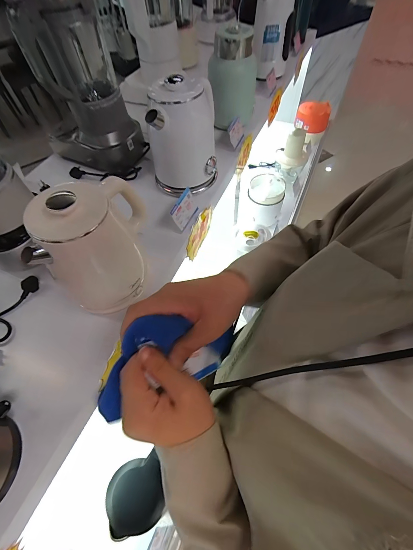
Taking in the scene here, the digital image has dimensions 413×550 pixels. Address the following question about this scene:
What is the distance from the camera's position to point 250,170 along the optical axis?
1451mm

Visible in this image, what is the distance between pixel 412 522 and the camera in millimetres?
107

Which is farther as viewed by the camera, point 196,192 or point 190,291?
point 196,192

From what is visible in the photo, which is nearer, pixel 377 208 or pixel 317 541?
pixel 317 541

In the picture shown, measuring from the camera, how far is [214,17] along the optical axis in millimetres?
1296

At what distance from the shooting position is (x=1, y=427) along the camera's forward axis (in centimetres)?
37.2

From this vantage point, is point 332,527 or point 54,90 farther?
point 54,90

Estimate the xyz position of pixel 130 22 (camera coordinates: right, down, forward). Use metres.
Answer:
(-0.233, -0.769, 0.828)

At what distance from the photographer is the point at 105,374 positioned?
0.453 meters

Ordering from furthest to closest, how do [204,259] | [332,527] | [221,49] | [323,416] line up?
[204,259] → [221,49] → [323,416] → [332,527]

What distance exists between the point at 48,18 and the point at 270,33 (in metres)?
0.808

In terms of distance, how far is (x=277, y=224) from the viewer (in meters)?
1.171

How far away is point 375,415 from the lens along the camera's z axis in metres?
0.149

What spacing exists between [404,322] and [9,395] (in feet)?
1.903

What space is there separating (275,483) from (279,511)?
0.053ft

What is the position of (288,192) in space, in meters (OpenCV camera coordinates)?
(0.423, -0.410, 1.320)

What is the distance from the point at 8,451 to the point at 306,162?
1.563 m

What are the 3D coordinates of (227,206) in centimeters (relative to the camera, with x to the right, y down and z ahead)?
(10.5, -32.4, 125.6)

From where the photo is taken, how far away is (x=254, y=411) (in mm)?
211

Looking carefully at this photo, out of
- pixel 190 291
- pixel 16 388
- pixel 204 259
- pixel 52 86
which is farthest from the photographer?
pixel 204 259

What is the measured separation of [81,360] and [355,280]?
1.557ft

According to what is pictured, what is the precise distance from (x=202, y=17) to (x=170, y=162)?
1130mm

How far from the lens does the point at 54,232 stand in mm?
369
